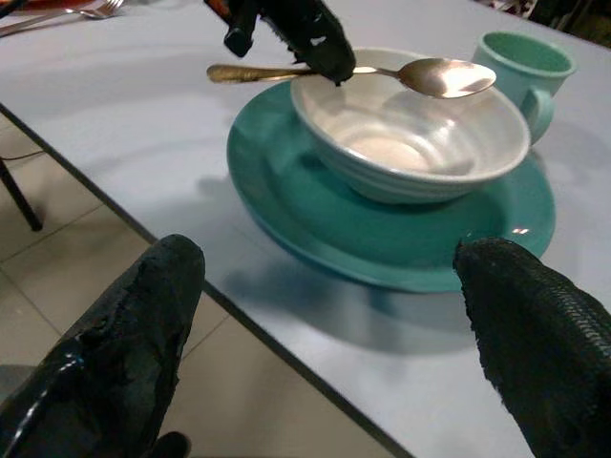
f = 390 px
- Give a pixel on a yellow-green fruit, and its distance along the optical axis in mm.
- I can't see the yellow-green fruit here.
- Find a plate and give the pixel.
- 401,239
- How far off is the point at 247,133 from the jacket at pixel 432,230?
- No jacket in view, so I can't say.
